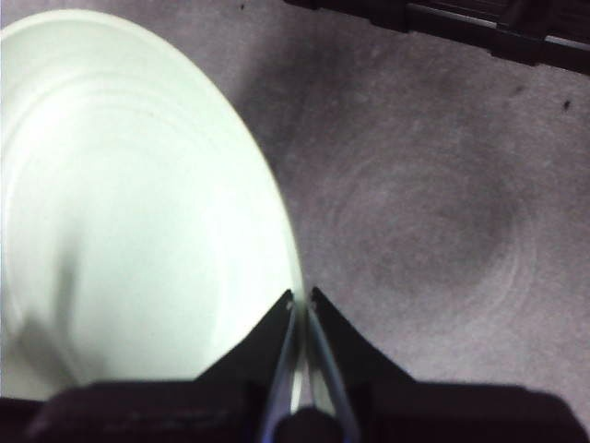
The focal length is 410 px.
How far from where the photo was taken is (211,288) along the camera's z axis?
168 millimetres

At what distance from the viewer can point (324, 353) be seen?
92 millimetres

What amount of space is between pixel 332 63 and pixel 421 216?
115mm

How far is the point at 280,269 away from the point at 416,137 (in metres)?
0.143

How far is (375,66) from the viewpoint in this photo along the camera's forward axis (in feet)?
0.852

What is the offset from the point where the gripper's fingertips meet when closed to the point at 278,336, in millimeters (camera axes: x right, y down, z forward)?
(-5, 1, -36)

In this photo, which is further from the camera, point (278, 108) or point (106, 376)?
point (278, 108)

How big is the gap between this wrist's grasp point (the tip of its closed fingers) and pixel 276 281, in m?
0.019

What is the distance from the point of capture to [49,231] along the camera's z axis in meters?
0.195

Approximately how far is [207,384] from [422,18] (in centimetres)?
23.4

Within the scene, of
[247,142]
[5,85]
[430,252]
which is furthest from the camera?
[430,252]

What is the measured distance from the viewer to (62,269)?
0.196 meters

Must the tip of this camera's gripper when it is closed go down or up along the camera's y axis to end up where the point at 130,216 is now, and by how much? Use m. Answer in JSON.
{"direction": "up", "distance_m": 0.028}

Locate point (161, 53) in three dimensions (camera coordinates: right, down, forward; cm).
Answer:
(-4.9, -5.9, 14.6)

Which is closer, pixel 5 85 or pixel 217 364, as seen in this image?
pixel 217 364

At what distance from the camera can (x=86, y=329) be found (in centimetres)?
19.4

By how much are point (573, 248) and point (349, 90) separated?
15.6 centimetres

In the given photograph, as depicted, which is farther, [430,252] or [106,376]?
[430,252]

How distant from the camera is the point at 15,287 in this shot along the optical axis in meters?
0.206

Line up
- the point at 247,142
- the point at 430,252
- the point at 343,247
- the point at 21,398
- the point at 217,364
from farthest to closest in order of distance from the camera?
the point at 343,247
the point at 430,252
the point at 21,398
the point at 247,142
the point at 217,364

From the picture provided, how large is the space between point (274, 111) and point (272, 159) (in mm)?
33

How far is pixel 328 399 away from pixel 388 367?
0.015m

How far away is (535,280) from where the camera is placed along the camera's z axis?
22.4cm

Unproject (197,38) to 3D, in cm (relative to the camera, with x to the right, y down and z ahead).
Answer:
(-8.0, -13.9, 31.9)

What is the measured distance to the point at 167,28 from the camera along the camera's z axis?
331 millimetres

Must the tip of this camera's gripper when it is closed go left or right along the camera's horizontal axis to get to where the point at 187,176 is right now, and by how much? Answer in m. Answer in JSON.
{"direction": "left", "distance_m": 0.045}

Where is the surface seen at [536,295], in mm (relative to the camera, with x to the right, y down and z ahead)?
(125, 40, 224)
